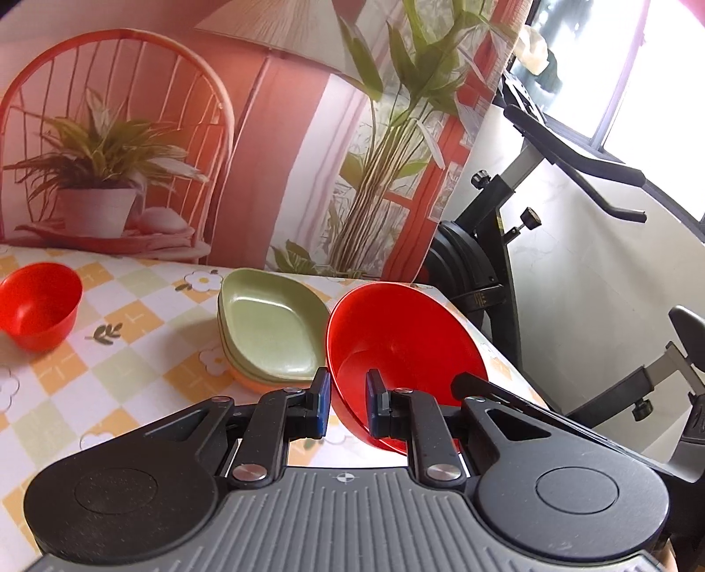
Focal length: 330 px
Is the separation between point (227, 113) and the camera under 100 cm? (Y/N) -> Y
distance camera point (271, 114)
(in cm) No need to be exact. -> 45
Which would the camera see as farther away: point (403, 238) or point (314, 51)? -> point (403, 238)
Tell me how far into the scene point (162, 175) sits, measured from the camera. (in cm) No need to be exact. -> 44
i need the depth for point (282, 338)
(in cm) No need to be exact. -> 38
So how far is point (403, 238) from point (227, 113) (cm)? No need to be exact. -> 48
